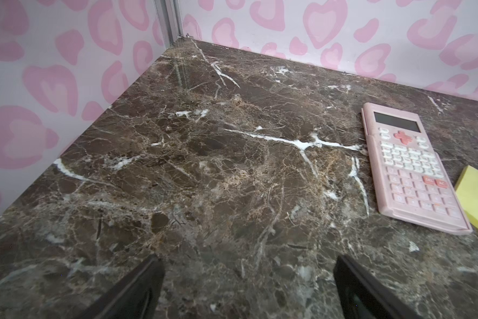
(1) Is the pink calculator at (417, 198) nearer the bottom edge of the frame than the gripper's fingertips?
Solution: No.
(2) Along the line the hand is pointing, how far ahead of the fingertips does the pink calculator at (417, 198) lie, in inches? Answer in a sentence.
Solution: Projected onto the approach axis, the distance from the fingertips to the pink calculator at (417, 198) comes to 3.4 in.
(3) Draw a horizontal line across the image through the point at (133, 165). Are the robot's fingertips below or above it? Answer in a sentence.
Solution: In the image, the robot's fingertips are below the point at (133, 165).
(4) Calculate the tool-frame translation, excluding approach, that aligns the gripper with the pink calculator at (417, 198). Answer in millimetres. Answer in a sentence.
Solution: It's 172 mm to the right and 27 mm down in the gripper's frame.
